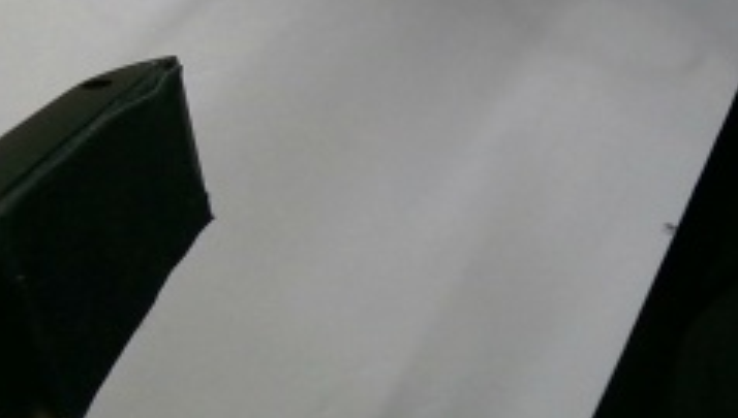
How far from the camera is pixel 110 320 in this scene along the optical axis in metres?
0.080

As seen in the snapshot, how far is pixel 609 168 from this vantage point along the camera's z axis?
0.199 m

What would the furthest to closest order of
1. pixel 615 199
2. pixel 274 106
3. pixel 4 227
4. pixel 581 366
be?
pixel 274 106, pixel 615 199, pixel 581 366, pixel 4 227

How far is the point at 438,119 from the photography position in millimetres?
211

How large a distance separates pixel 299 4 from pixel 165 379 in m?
0.131

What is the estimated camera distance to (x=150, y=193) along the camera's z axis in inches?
3.38

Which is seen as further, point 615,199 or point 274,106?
point 274,106

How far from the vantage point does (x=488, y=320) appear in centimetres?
17.8

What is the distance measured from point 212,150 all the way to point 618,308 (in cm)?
12.6

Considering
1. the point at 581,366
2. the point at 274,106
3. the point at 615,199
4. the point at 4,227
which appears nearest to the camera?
the point at 4,227

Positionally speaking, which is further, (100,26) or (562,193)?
(100,26)

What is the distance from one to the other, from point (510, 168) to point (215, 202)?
0.086m

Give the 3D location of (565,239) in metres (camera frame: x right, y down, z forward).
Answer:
(0.056, 0.009, 0.188)

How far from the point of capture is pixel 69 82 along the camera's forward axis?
224mm

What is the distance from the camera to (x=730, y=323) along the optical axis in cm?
17.5

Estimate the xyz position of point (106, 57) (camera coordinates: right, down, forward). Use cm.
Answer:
(-8.4, -5.0, 22.8)

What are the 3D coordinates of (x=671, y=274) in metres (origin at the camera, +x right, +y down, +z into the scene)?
(0.085, 0.019, 0.182)

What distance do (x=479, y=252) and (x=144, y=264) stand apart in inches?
4.62

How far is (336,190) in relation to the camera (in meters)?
0.200

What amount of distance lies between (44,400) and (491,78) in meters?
0.173

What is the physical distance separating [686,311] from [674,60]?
0.300ft

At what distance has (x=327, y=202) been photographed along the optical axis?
19.8 centimetres

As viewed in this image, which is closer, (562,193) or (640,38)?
(562,193)
